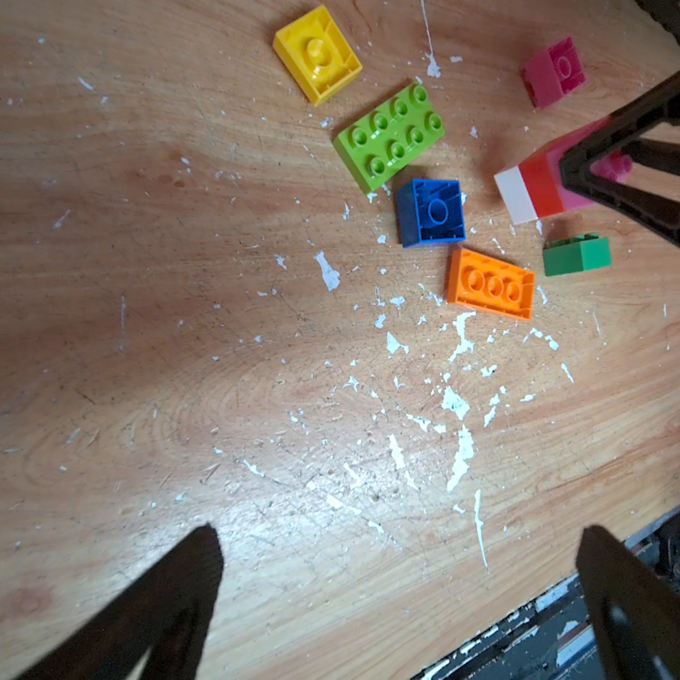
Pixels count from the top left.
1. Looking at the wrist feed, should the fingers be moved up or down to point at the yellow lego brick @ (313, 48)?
Up.
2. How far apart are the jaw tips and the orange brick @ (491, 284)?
7.1 inches.
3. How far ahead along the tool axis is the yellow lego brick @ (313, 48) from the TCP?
6.6 inches.
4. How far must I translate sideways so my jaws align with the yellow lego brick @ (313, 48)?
1.7 inches left.
